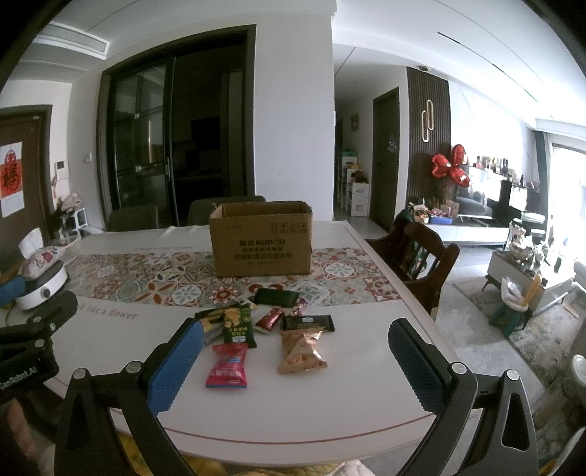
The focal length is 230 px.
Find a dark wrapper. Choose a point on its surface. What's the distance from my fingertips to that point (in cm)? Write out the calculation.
Where the fingertips would meet: pixel (298, 314), depth: about 12.9 cm
Dark wrapper: pixel (307, 322), depth: about 37.1 cm
Ahead = object depth - fingertip depth = 37.1 - 12.9 = 24.2 cm
Right of the fingertips: about 1.8 cm
Down from the fingertips: about 8.4 cm
Straight-line distance = sqrt(ahead^2 + right^2 + down^2) = sqrt(24.2^2 + 1.8^2 + 8.4^2) = 25.7 cm
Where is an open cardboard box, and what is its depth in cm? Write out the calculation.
Location: (261, 238)
Opposite edges: (211, 240), (311, 237)
Size in the image = sqrt((311 - 211)^2 + (240 - 237)^2) = 100 px
True size: about 22.8 cm
Depth = focal length * true size / size in the image = 230 * 22.8 / 100 = 52.4 cm
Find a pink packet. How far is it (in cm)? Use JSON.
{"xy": [227, 366], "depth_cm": 26.8}
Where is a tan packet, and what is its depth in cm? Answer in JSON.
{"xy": [300, 351], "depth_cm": 28.8}
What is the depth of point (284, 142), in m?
1.509
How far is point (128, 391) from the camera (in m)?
0.048
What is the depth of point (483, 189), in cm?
236.6
